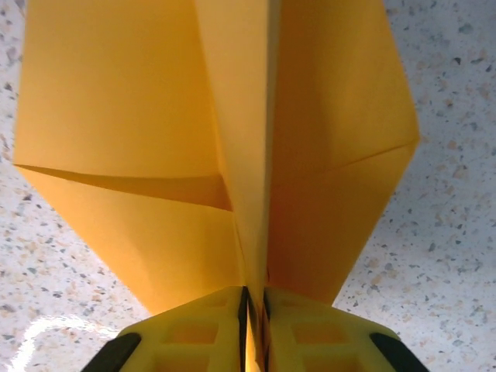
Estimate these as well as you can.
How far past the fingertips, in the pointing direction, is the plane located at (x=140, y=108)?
approx. 0.5 in
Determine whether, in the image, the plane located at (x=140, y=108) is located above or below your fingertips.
above
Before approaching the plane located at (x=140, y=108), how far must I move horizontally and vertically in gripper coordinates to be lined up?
1.2 in left; 2.2 in up
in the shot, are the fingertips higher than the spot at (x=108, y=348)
yes
